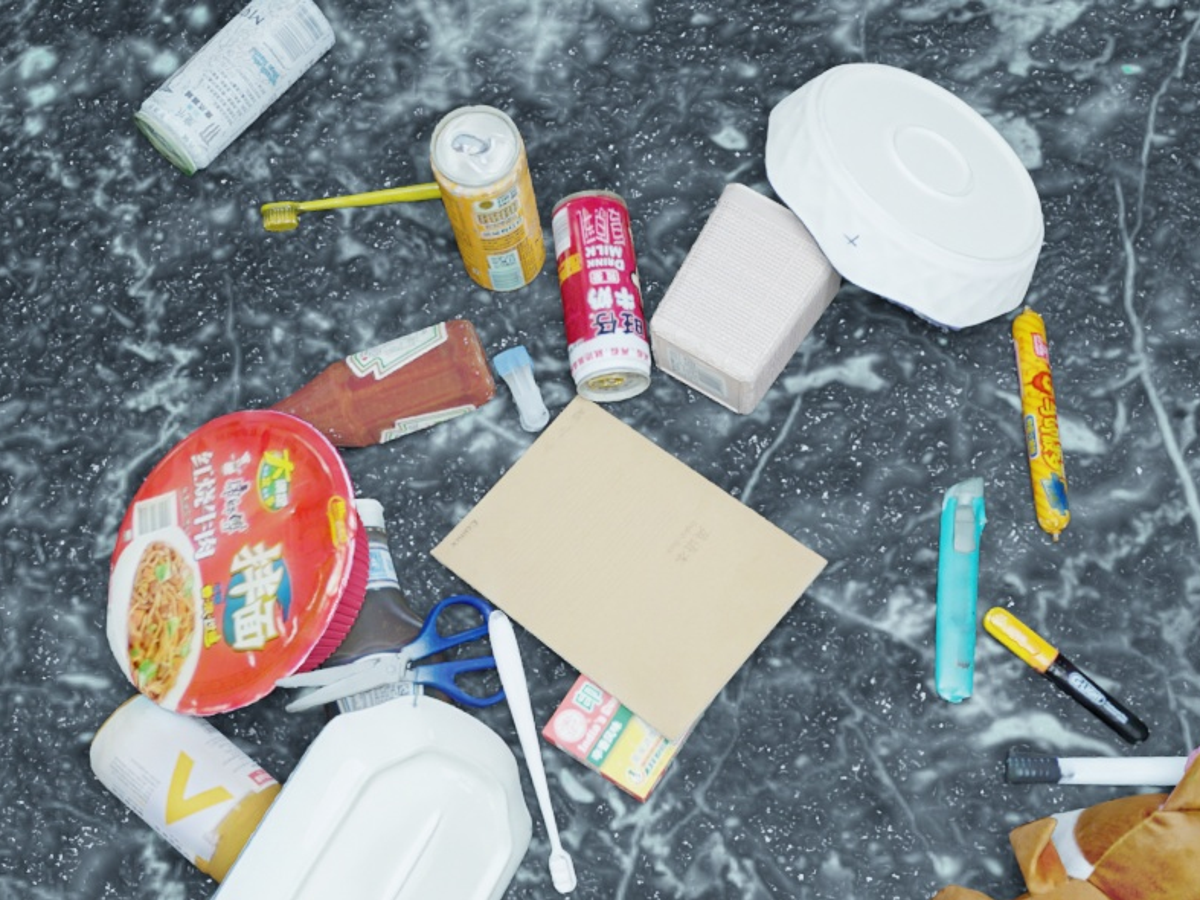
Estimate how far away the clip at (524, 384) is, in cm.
94.4
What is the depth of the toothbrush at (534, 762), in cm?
87.0
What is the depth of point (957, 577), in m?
0.89
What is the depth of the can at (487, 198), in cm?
90.9
